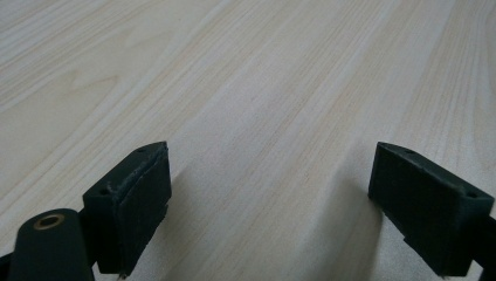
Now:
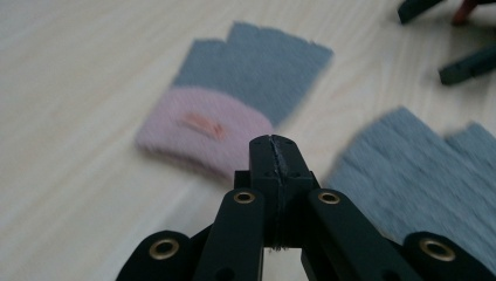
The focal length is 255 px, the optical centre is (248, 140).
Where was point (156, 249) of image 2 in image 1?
on the gripper
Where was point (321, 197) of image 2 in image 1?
on the gripper
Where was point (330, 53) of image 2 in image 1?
out of view
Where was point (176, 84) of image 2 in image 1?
out of view
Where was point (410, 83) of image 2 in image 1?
out of view
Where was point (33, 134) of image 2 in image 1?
out of view
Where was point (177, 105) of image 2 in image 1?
out of view
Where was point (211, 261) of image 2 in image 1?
on the gripper
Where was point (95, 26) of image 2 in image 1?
out of view
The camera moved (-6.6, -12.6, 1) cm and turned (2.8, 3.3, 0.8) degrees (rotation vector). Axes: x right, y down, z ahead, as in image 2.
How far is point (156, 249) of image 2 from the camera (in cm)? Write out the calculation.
Same point in image 1: it moves with the camera, so can't triangulate
Estimated depth ≈ 5.8 cm
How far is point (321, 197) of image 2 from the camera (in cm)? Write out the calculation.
Same point in image 1: it moves with the camera, so can't triangulate
Estimated depth ≈ 7.2 cm
